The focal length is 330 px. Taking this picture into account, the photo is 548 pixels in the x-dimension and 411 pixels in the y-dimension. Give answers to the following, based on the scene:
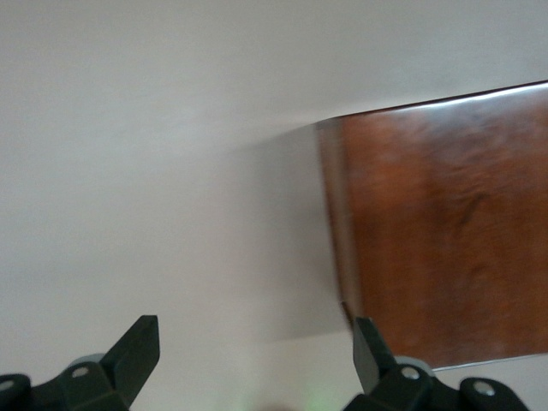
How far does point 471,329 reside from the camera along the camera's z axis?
42.2 cm

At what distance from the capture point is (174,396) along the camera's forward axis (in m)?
0.70

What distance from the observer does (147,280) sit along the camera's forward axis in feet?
2.10

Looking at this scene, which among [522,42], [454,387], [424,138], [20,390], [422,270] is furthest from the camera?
[454,387]

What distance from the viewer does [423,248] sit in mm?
399

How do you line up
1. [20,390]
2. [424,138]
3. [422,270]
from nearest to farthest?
[20,390] < [424,138] < [422,270]

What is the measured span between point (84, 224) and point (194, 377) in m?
0.38

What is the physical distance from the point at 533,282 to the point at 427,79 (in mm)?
352

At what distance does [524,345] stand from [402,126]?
0.33 meters

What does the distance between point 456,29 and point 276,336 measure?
638 mm

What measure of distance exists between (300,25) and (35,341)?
79.0 centimetres

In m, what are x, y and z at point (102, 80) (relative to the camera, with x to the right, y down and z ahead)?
(-0.298, -0.219, 0.562)

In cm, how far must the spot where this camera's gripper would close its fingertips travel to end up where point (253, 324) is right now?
52.5

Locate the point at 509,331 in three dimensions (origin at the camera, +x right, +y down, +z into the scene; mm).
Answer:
(300, 158, 424)

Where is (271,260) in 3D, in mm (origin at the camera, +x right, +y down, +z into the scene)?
(-11, 98, 631)

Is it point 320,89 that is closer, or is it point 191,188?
point 320,89

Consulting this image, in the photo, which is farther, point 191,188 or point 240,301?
point 240,301

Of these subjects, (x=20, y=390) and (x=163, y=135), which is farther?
(x=163, y=135)

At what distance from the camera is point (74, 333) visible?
0.67 meters

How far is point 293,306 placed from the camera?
0.65m

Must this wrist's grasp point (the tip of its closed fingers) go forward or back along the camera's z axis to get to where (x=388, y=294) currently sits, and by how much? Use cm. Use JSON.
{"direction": "forward", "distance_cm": 24.8}

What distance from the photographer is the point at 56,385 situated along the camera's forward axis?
0.10 metres

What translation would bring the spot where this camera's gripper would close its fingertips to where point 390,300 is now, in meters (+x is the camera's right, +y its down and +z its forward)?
(0.152, 0.053, 0.249)

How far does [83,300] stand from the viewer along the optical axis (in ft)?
2.13

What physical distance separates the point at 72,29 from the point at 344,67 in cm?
45.6

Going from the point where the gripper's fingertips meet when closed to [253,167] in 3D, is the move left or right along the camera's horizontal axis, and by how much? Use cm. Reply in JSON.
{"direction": "left", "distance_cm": 3.0}

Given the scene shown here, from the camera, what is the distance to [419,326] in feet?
1.38
